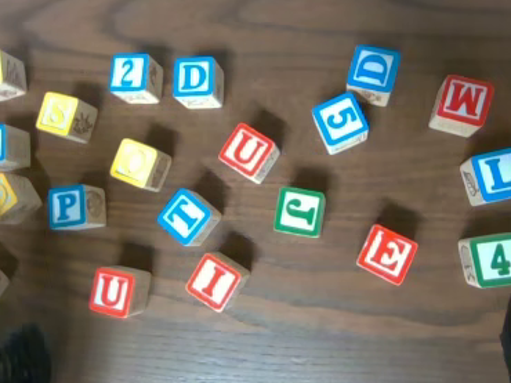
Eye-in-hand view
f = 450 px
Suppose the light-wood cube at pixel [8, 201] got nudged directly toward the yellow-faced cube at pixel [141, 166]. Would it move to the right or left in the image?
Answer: right
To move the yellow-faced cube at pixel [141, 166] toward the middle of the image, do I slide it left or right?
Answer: right
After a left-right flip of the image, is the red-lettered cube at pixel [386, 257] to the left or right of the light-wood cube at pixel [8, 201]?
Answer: left
